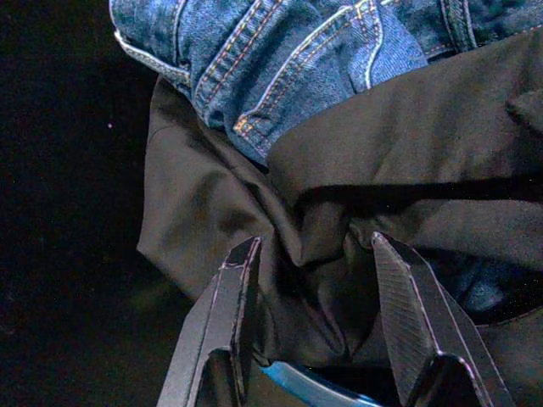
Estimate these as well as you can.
Query: Depth of the point at (117, 250) from the viewer, in cm? Answer in a sentence.
Result: The camera sees the point at (117, 250) at a depth of 20.2 cm.
Query: What's the depth to the point at (112, 93), in cm? Answer in a sentence.
Result: From the viewpoint of this photo, the point at (112, 93) is 21.3 cm away.
Query: Checking: how far is the point at (425, 319) from my camera right now, in cm? Answer in a sentence.
Result: In camera coordinates, the point at (425, 319) has a depth of 7.3 cm.
Query: 10 cm: is the point at (204, 195) farther than that from the camera? (yes/no)
Result: yes
Query: Can you tell me whether the point at (331, 309) or the point at (259, 87) is closer to the camera? Answer in a sentence.
Result: Of the point at (331, 309) and the point at (259, 87), the one in front from the camera's view is the point at (331, 309).
Query: Depth estimate for the point at (253, 128), please. Give it in cm. Answer in a sentence.
Result: Seen from the camera, the point at (253, 128) lies at a depth of 19.5 cm.
